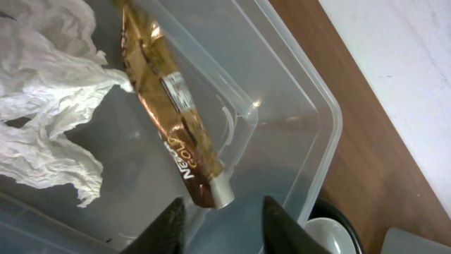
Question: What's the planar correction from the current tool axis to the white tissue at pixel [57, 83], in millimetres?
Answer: left: 95 mm, up: 38 mm

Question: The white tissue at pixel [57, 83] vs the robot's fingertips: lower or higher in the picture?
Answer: higher

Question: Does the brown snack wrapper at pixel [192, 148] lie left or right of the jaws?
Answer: left

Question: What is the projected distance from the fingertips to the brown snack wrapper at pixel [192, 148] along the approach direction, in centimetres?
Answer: around 7.5 cm

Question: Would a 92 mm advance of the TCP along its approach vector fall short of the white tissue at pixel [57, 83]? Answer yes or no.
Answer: no

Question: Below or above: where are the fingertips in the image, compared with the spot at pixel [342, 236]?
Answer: above

